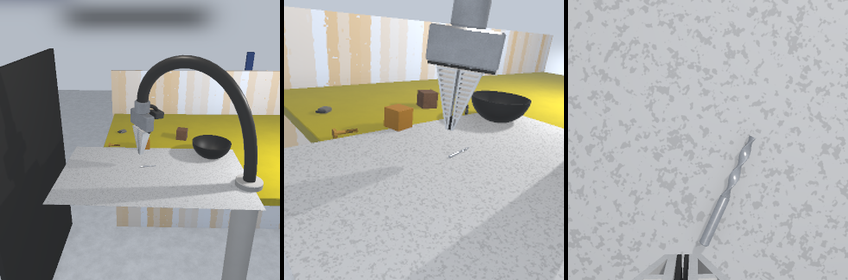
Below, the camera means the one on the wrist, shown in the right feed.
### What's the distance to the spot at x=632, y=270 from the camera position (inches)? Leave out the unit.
7.6

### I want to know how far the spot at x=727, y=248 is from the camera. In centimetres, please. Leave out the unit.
19.0

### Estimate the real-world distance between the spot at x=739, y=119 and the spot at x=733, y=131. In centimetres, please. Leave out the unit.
0.7

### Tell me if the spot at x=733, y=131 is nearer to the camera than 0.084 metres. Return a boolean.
False

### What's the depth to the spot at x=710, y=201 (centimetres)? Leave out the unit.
18.9

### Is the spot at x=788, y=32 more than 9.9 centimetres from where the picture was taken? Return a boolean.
True

